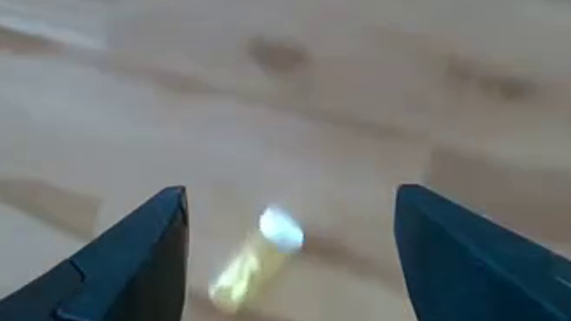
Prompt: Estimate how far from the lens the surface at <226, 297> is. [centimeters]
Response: Approx. 35.4 cm.

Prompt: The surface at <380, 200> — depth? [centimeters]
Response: Approx. 33.5 cm.

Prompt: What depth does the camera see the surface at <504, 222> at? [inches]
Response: Approx. 12.9 in.

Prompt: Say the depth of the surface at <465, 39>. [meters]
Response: Approx. 0.313 m.

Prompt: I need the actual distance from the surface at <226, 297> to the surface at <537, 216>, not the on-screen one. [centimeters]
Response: Approx. 18.6 cm.

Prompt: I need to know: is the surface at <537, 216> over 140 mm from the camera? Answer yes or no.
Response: Yes.

